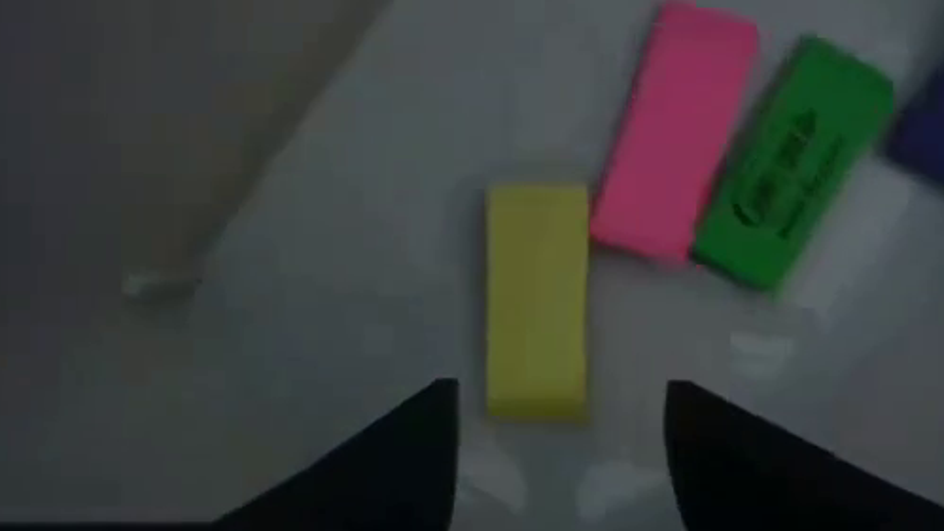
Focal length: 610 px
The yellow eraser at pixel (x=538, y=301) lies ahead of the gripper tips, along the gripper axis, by 20 mm.
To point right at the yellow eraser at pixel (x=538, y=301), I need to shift 6 mm left and 14 mm up.
